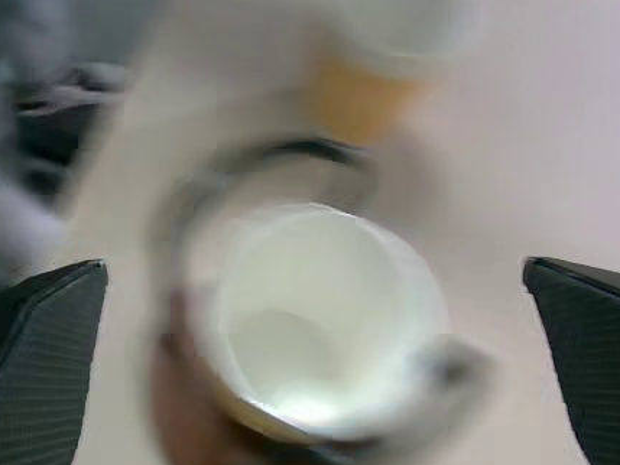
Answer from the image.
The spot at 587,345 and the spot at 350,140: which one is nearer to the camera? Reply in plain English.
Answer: I'd say the spot at 587,345.
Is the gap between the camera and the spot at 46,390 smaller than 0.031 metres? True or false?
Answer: false
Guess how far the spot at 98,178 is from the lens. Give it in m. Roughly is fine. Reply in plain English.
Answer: The camera is 0.29 metres from the spot at 98,178.
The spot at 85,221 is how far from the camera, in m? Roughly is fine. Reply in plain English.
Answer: I'd estimate 0.28 metres.
